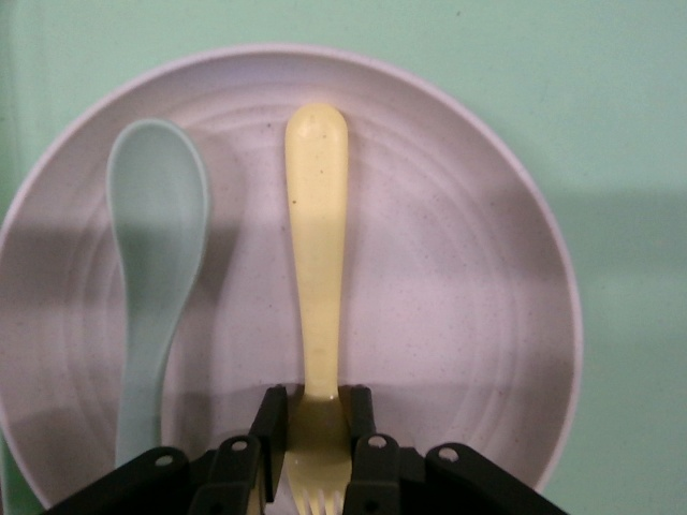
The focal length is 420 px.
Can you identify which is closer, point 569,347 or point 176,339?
point 569,347

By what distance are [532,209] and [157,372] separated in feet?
0.443

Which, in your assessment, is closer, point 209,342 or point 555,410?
point 555,410

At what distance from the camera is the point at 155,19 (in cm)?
15.4

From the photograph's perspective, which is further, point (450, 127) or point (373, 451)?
point (450, 127)

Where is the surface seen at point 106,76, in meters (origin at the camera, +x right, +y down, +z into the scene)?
(-0.091, -0.069, 0.156)

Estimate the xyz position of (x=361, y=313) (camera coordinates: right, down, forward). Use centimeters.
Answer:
(0.6, 2.1, 15.7)

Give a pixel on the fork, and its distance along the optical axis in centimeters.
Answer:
[316, 259], 14.1 centimeters

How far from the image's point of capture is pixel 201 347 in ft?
0.525

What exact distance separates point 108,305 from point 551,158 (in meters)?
0.174

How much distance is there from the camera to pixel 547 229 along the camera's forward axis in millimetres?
131

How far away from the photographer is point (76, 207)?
143 mm

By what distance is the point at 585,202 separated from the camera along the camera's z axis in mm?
153

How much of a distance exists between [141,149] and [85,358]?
0.083 m

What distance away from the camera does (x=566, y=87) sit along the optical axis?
0.149 metres

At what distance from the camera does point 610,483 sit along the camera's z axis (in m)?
0.162

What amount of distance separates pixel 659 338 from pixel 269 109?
168mm

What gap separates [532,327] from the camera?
0.146 m
